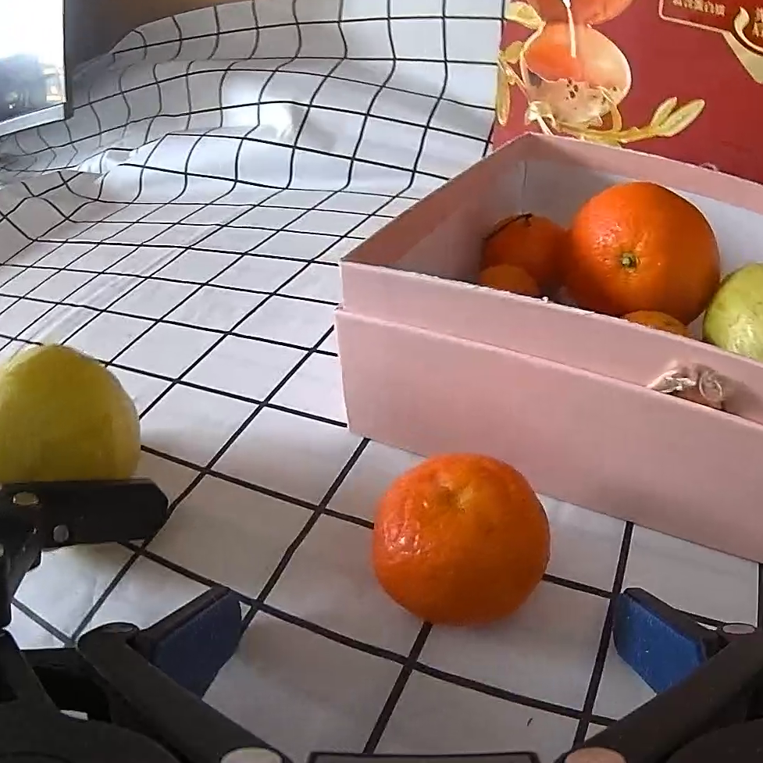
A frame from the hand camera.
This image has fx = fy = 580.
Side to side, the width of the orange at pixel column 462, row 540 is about 1.7 in.
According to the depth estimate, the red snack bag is 8.5 in from the camera.
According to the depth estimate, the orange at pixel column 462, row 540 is 5.2 in from the camera.
